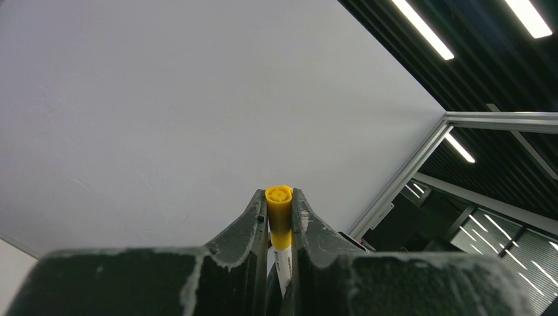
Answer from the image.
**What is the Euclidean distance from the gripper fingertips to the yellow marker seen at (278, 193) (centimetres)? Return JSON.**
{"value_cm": 1.8}

